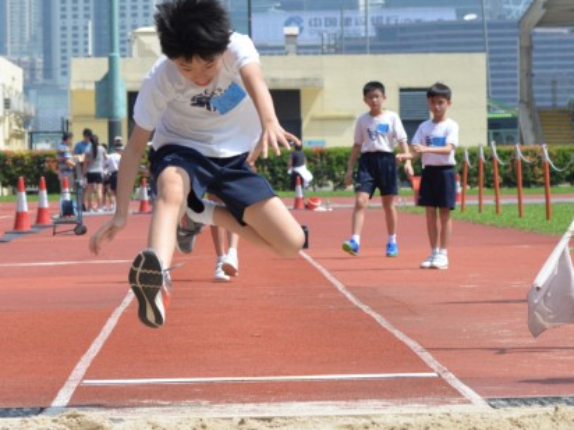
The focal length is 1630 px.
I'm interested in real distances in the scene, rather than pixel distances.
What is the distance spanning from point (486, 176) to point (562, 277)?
37.1 metres

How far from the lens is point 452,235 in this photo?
837 inches

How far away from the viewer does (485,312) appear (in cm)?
1071

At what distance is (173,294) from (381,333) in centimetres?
314

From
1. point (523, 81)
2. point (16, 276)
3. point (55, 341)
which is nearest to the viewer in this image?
point (55, 341)

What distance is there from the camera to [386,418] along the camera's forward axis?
19.8ft

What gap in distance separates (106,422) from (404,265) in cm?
962

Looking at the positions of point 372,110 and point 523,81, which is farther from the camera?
point 523,81

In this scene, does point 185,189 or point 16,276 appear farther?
point 16,276

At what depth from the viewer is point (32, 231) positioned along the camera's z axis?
24186 mm

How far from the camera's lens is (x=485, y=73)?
6676cm

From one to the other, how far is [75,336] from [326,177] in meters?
38.9

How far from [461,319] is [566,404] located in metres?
3.79

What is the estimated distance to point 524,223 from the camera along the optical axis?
2368 centimetres

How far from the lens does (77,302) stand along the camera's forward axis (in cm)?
1184

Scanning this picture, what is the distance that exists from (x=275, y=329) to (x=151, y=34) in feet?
195

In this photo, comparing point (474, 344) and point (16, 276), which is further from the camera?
point (16, 276)

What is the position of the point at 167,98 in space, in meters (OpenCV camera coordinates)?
(-0.54, -0.53, 7.35)

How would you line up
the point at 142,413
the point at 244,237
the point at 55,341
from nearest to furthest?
the point at 142,413, the point at 244,237, the point at 55,341

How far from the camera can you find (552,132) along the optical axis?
62.4 metres

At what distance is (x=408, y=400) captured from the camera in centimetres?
676

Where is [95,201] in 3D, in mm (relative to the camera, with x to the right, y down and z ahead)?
(-4388, -319, 37247)

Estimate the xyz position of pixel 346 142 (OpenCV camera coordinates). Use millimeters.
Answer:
(2375, -2911, 65714)
